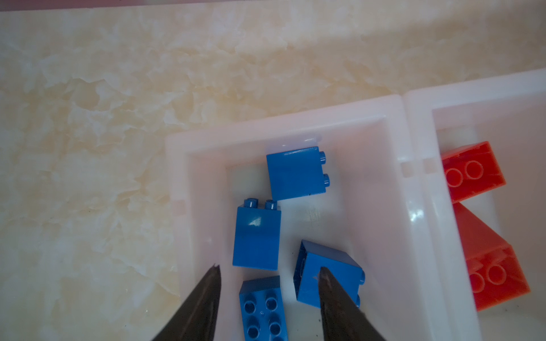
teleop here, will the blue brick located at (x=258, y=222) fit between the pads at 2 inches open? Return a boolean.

True

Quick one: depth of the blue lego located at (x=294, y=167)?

134 millimeters.

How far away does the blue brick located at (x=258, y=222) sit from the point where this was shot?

134 millimeters.

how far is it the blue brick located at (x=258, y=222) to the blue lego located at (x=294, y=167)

44 millimeters.

